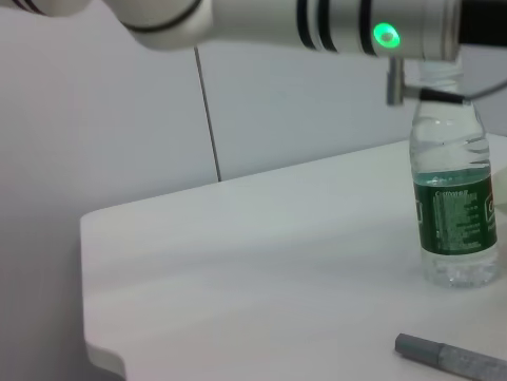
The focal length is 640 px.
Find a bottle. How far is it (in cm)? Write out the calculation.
Position in the image: (448, 143)
Edges: (445, 103), (461, 286)
Apparent span = √((461 - 445)² + (286 - 103)²) = 184 px
Actual span ≈ 13.8 cm
Distance from the camera = focal length · actual span / apparent span = 640 · 13.8 / 184 = 48.0 cm
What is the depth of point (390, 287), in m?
0.504
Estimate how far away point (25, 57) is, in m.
0.810
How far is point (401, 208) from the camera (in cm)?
69.4
